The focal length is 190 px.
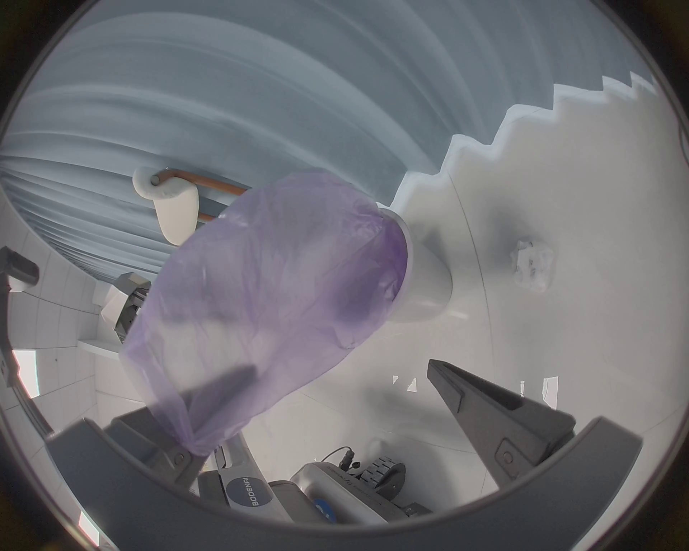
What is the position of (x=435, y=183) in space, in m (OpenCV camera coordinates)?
(0.274, -0.279, 0.486)

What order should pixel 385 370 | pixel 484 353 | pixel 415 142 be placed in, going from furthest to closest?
pixel 385 370 → pixel 415 142 → pixel 484 353

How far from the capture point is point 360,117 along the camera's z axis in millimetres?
359

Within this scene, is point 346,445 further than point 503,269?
Yes

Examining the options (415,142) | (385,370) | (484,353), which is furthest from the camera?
(385,370)

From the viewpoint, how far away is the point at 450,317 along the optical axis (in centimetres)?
38.8

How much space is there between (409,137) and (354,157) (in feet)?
0.509

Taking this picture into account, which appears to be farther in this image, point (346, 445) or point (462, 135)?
point (346, 445)

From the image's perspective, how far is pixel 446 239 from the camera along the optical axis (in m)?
0.435

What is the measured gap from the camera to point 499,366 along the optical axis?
27.7cm

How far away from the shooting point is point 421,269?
27.7 centimetres

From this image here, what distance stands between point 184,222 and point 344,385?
0.876m

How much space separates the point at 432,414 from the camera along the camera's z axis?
0.354 metres

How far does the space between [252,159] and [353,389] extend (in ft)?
2.615

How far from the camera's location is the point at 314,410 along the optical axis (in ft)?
2.290

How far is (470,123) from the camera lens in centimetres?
33.2

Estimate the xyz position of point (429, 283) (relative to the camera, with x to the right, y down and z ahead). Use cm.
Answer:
(14.8, 1.1, 30.5)

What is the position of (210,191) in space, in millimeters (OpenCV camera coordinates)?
(-480, -308, 552)

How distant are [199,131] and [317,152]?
1.146 ft

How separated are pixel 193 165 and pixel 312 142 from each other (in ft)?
1.156

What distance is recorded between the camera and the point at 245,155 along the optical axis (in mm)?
444

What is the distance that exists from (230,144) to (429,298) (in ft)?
2.097

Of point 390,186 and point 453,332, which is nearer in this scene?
point 453,332
